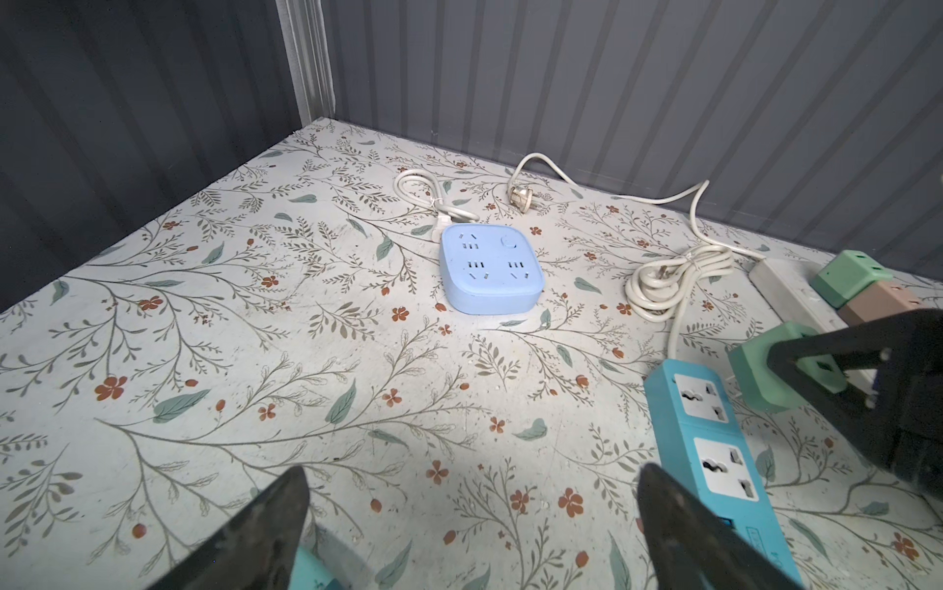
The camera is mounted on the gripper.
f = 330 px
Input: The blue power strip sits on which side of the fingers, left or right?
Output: Right.
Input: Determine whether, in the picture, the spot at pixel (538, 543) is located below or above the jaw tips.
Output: Below.
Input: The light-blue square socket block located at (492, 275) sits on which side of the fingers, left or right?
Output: Right.
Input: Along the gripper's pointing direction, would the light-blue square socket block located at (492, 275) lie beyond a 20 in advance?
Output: No.
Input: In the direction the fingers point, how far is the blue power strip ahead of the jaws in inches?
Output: 4.0 in.
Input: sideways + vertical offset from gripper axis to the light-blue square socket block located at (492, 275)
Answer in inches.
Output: 0.9 in to the right, 1.5 in down.
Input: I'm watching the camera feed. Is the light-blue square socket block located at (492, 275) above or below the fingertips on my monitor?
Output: Above.
